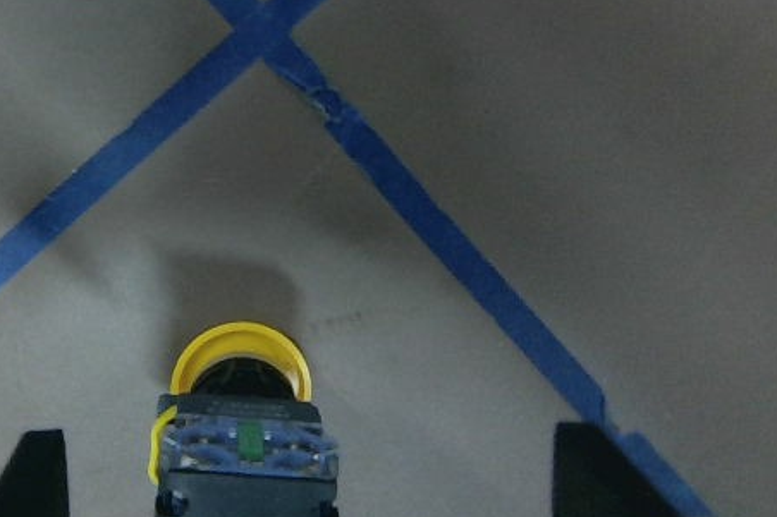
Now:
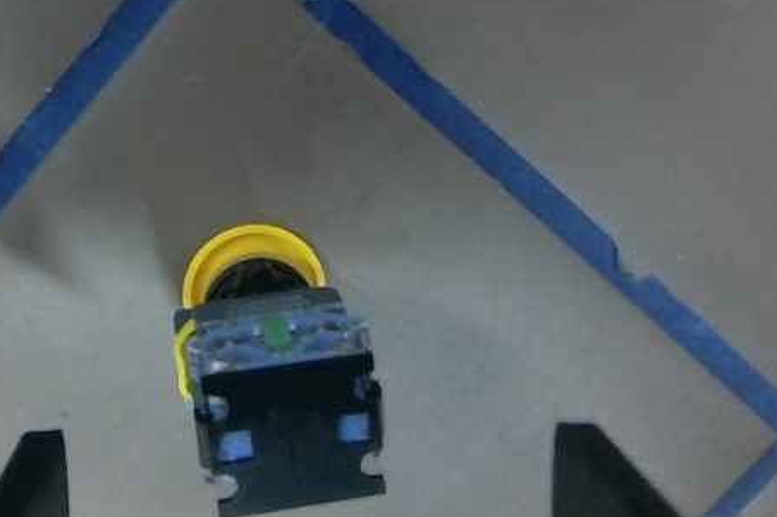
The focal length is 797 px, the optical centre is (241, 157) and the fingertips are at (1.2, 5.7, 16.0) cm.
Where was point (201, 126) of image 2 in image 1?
[213, 222]
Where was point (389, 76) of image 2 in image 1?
[398, 202]
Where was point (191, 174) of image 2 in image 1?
[197, 266]
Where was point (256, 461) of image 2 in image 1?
out of view
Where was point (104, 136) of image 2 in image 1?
[119, 220]
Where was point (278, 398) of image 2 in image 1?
[238, 505]
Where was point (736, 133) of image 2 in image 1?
[737, 303]
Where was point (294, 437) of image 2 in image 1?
out of view
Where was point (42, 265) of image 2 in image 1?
[41, 335]
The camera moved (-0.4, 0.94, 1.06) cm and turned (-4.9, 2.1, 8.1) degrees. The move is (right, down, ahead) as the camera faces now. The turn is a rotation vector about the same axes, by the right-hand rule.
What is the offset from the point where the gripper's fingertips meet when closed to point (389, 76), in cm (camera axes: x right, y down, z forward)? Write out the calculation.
Match in image 1: (398, 202)
Lens distortion: small
Without the rotation = (398, 202) rotated by (4.9, -2.1, -8.1) degrees = (368, 114)
Parallax in y = 114 - 76 = 38 px
Pixels from centre = 114 - 157 = -43 px
Depth = (focal length · move down - pixels from centre · move ahead) / parallax = (797 · 0.94 - (-43) · 1.06) / 38 = (749.18 - (-45.58)) / 38 = 794.76 / 38 = 20.9 cm
Right of the camera = (x - centre x) · depth / focal length = (389 - 241) · 20.9 / 797 = 3.9 cm
Down from the camera = (y - centre y) · depth / focal length = (76 - 157) · 20.9 / 797 = -2.1 cm
Offset = (right, down, depth) - fingertips = (3.9, -2.1, 20.9) - (1.2, 5.7, 16.0) = (2.7, -7.8, 4.9) cm
Would closing now pinch that exact spot? no
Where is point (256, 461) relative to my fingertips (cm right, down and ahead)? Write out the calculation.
Match in image 1: out of view, so can't triangulate
Depth by eye ≈ 15.1 cm
Right of the camera = (x - centre x) · depth / focal length = (256 - 241) · 15.1 / 797 = 0.3 cm
Down from the camera = (y - centre y) · depth / focal length = (461 - 157) · 15.1 / 797 = 5.8 cm
Offset = (right, down, depth) - fingertips = (0.3, 5.8, 15.1) - (1.2, 5.7, 16.0) = (-0.9, 0.1, -0.9) cm
Would closing now pinch that exact spot? yes
